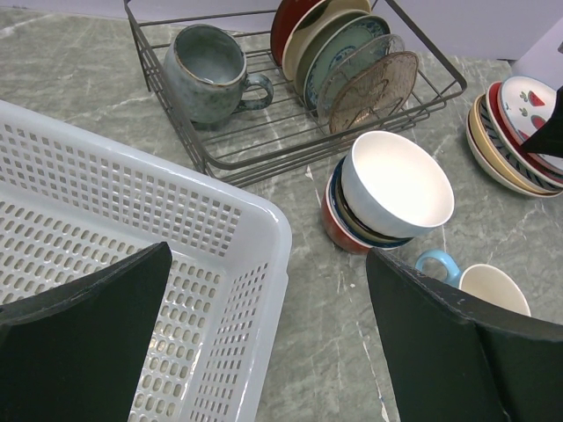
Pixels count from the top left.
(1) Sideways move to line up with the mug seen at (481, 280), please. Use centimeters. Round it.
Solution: right 22
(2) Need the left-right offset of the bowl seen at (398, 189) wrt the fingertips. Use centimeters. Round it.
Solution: right 13
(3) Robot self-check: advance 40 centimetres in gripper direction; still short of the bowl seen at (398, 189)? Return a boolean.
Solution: false
